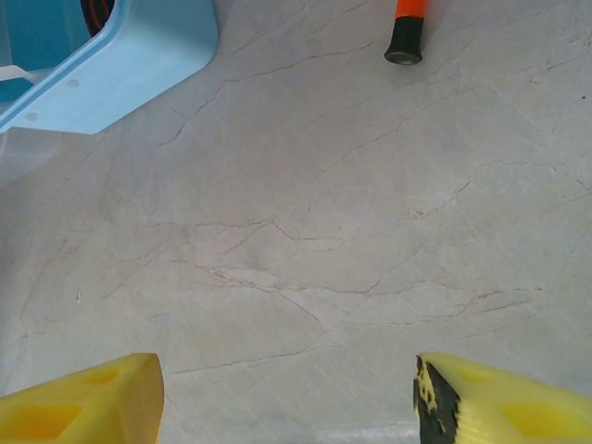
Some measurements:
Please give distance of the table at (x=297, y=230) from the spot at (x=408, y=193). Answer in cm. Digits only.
6.0
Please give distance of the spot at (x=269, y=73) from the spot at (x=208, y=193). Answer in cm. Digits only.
7.7
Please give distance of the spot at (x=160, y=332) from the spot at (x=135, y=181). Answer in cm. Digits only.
10.1
